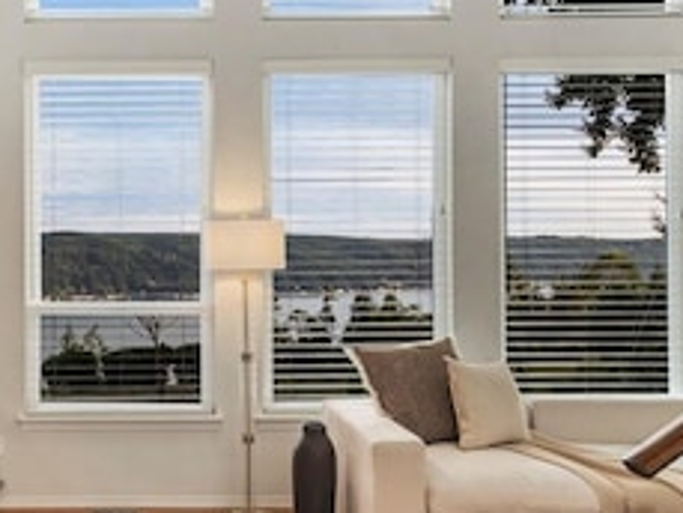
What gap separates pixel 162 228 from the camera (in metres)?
5.27

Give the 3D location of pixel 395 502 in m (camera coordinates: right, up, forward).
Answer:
(0.19, -1.00, 4.20)

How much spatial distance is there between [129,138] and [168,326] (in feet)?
3.42

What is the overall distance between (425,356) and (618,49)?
2.03m

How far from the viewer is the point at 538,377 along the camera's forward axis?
566 cm

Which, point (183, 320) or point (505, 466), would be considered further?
point (183, 320)

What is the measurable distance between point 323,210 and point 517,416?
142 centimetres

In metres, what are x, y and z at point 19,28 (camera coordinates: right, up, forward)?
(-1.72, 1.23, 5.01)

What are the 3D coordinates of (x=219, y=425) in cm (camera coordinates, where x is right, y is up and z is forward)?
(-67, -90, 529)

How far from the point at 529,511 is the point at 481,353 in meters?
1.35

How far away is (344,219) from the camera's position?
5.45m

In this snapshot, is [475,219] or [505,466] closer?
[505,466]

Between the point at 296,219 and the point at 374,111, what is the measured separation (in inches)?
28.3

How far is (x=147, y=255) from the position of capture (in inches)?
207

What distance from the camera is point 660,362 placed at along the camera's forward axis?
580cm

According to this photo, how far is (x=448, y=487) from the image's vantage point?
14.0 ft

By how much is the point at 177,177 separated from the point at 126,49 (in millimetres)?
746

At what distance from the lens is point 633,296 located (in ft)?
18.9

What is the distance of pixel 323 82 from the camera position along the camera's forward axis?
541 centimetres

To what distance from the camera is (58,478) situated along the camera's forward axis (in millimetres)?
5138
